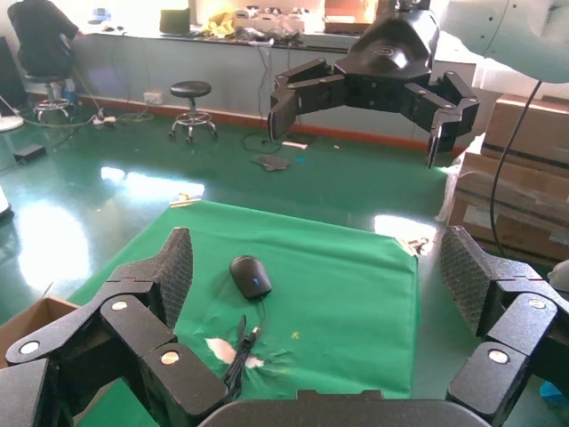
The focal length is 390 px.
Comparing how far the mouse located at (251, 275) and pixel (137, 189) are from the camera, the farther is pixel (137, 189).
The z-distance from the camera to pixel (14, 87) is 12.6 feet.
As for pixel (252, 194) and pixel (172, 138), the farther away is pixel (172, 138).
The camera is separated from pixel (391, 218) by 7.5 feet.
